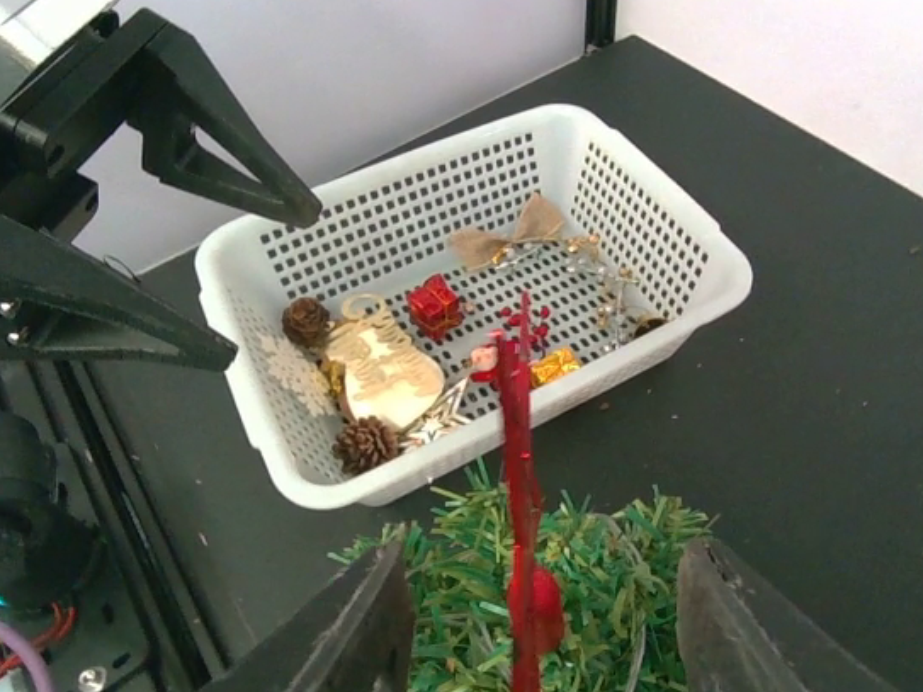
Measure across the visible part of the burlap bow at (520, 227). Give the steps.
Actual size ≈ 10.4 cm
Endpoints: (459, 257), (557, 210)
Size in pixels = √((557 - 459)² + (257 - 210)²) = 109 px
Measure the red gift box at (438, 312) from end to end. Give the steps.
Actual size ≈ 4.3 cm
Endpoints: (419, 287), (451, 329)
Size in pixels = √((451 - 419)² + (329 - 287)²) = 53 px
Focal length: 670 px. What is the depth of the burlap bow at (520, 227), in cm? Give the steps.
Distance = focal length × actual size / size in pixels = 670 × 10.4 / 109 = 63.9 cm
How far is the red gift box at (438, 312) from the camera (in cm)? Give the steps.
Distance = focal length × actual size / size in pixels = 670 × 4.3 / 53 = 54.4 cm
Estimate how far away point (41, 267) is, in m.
0.183
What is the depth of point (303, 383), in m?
0.497
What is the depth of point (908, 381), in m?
0.526
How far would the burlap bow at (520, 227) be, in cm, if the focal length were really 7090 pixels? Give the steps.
Distance = focal length × actual size / size in pixels = 7090 × 10.4 / 109 = 676.5 cm
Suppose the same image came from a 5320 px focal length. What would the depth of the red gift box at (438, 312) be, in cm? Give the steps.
Distance = focal length × actual size / size in pixels = 5320 × 4.3 / 53 = 431.6 cm
